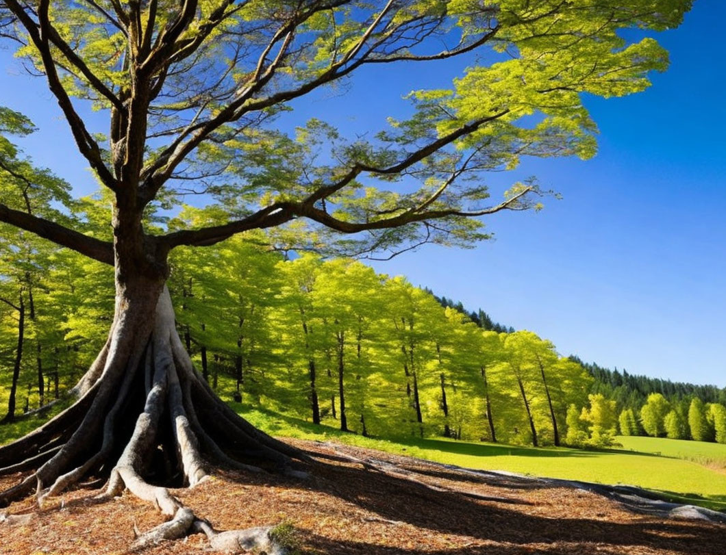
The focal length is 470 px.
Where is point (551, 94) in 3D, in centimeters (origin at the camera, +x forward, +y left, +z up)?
(734, -292, 285)

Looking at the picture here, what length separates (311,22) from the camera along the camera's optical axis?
8.05m

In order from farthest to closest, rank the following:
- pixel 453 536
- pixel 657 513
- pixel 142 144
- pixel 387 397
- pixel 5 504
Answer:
pixel 387 397 > pixel 657 513 > pixel 142 144 > pixel 5 504 > pixel 453 536

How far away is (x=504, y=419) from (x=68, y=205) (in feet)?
105

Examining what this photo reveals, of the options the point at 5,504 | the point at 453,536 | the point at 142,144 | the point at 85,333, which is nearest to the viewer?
the point at 453,536

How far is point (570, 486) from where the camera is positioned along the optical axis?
1060 cm

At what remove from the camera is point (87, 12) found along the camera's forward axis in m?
8.65

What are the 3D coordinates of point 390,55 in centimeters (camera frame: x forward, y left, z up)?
(800, -47, 377)

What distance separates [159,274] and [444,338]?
74.7 ft

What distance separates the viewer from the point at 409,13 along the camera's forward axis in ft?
24.5

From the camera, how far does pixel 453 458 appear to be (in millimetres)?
18338

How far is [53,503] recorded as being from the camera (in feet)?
17.3

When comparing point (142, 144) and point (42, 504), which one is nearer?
point (42, 504)

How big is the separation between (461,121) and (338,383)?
60.5 ft

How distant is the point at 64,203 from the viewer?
1406 centimetres

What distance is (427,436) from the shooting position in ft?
92.7

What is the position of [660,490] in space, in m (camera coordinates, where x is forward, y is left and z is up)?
(13.39, -8.46, -6.06)

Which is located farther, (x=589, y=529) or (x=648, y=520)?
(x=648, y=520)

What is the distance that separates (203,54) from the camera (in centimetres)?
919

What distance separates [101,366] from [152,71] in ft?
17.1

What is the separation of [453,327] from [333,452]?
21.3m

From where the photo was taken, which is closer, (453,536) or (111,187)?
(453,536)

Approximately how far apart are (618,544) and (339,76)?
25.6 feet
